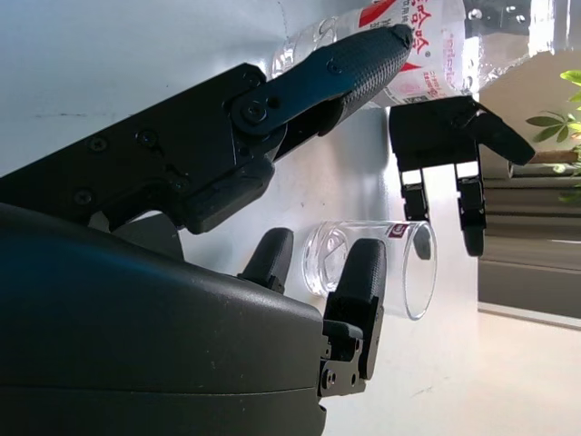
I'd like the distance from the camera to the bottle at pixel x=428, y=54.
17.5 cm

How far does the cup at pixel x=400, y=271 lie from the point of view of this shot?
21.9 cm

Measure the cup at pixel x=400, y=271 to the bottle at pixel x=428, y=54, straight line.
12.1 cm

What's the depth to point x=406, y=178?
34.3 cm

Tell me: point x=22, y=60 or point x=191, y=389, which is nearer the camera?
Point x=191, y=389

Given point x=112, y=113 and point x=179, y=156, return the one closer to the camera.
Point x=179, y=156

